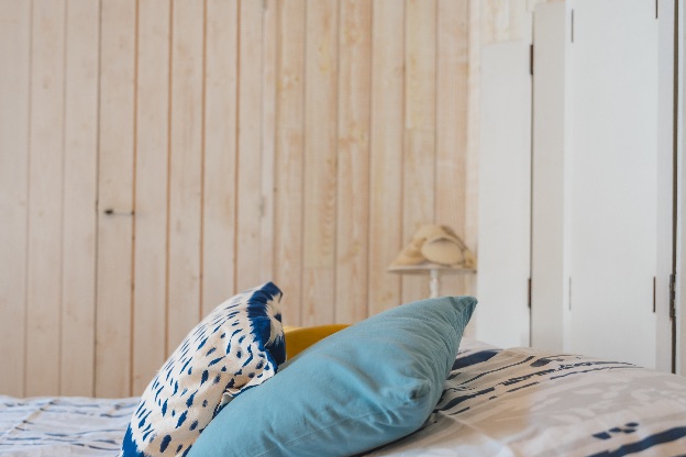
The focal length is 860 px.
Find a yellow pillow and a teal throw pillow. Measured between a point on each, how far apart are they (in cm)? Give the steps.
Yellow pillow: at (307, 336), depth: about 148.4 cm
Teal throw pillow: at (324, 407), depth: about 90.9 cm
Offset across the image: about 3.8 cm
Depth offset = 148.4 - 90.9 = 57.5 cm
Total distance = sqrt(offset across the image^2 + depth offset^2) = sqrt(3.8^2 + 57.5^2) = 57.6 cm
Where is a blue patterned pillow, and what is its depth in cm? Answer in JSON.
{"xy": [190, 401], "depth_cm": 110.9}
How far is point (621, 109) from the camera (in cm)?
144.0
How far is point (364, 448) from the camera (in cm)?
92.0
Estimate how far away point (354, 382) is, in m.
0.91
